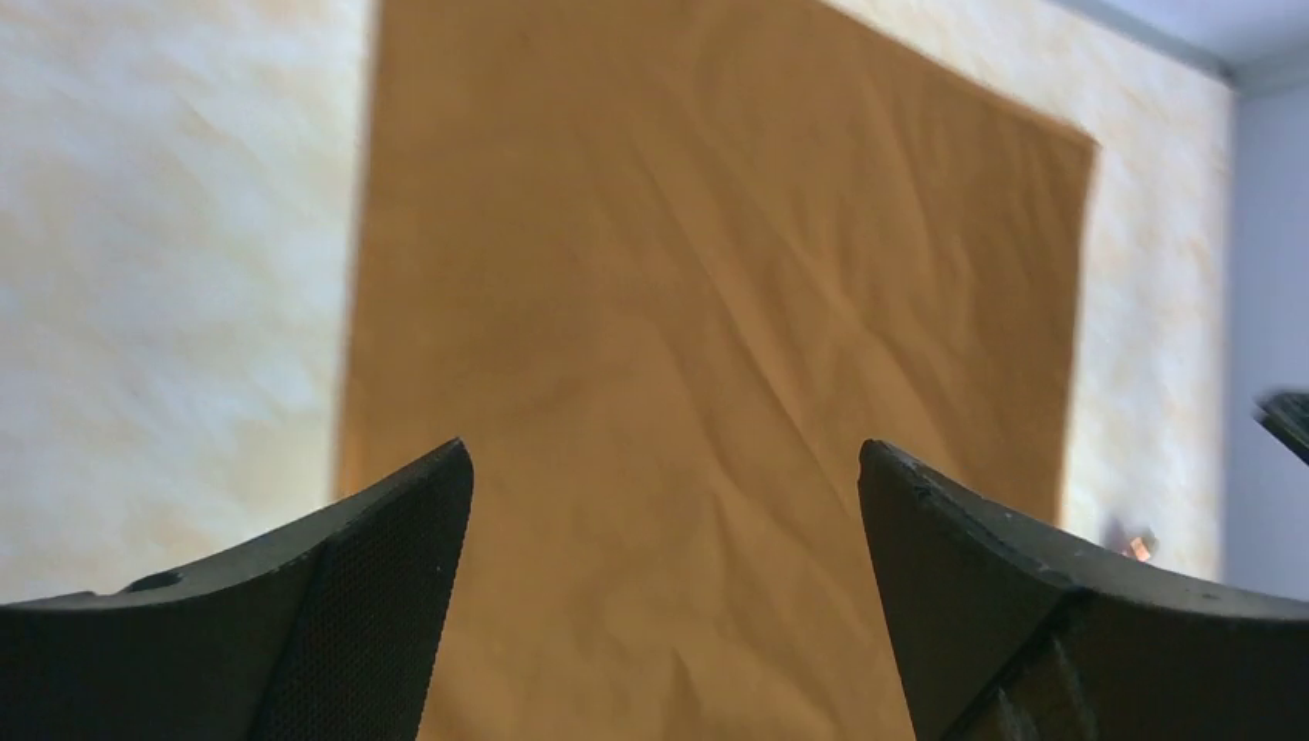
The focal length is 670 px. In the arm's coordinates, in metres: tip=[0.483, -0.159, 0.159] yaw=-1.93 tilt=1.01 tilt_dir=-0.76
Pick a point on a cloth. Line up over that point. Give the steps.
Cloth: pixel (695, 278)
Spot straight below the gripper: (483, 426)
Offset right in the picture ≈ 0.099 m
Offset up in the picture ≈ 0.067 m
Picture right, in the arm's axes = (cos(yaw), sin(yaw)) = (cos(-1.93), sin(-1.93)) = (-0.352, -0.936)
Picture up, in the arm's axes = (-sin(yaw), cos(yaw)) = (0.936, -0.352)
Move = offset right × picture right + offset up × picture up = 0.099 × (-0.352, -0.936) + 0.067 × (0.936, -0.352) = (0.028, -0.116) m
Goal = tip + move = (0.483, -0.159) + (0.028, -0.116) = (0.511, -0.275) m
Length of the move = √(0.028² + (-0.116)²) = 0.119 m
Lined up before the move (within 0.02 m)? 0.119 ≥ 0.02, so no
